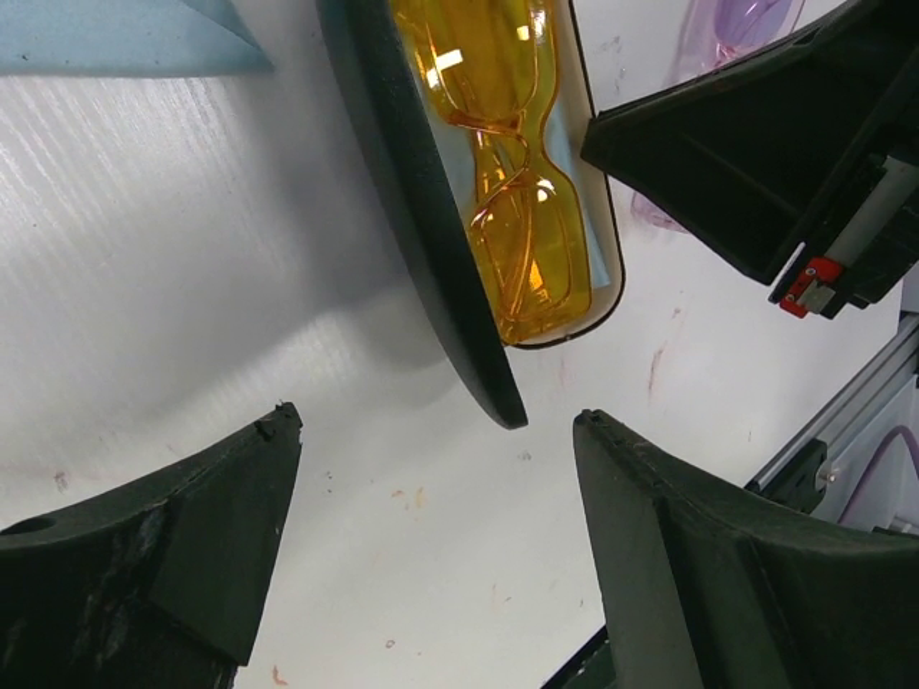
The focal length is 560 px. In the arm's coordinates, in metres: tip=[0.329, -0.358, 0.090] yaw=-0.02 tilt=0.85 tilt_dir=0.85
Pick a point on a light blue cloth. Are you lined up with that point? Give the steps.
Light blue cloth: at (49, 36)
Where the gripper would land, going straight down: (331, 362)
Error right in the image ≈ -0.070 m
Error up in the image ≈ 0.096 m
Image right, in the arm's axes = (cos(yaw), sin(yaw)) = (cos(-0.02), sin(-0.02)) = (1.000, -0.020)
Image up, in the arm's axes = (-sin(yaw), cos(yaw)) = (0.020, 1.000)
Move = error right × image right + error up × image up = -0.070 × (1.000, -0.020) + 0.096 × (0.020, 1.000) = (-0.068, 0.097) m
New position = tip + move = (0.329, -0.358) + (-0.068, 0.097) = (0.261, -0.261) m
Length of the move = √((-0.068)² + 0.097²) = 0.118 m
Lined up (within 0.02 m)? 0.118 ≥ 0.02, so no
